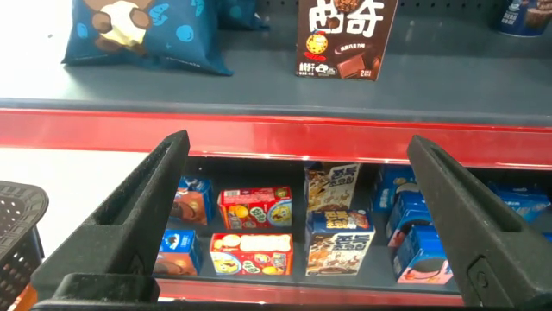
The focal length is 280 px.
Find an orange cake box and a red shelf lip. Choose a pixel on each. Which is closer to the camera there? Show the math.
Orange cake box: at (254, 254), depth ~ 52.6 cm
Red shelf lip: at (238, 136), depth ~ 28.0 cm
Comparison: 28.0 < 52.6
Closer: red shelf lip
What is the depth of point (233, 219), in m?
0.631
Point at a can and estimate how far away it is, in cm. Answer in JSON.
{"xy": [523, 21], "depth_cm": 39.4}
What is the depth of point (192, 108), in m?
0.280
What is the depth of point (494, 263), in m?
0.073
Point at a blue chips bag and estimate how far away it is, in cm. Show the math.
Position in the image: (156, 34)
Opposite edges: (72, 27), (217, 37)
Apparent span = sqrt((217 - 72)**2 + (37 - 27)**2) = 145 px
Real span ~ 15.6 cm
Distance = focal length * real span / apparent span = 280 * 15.6 / 145 = 30.1 cm
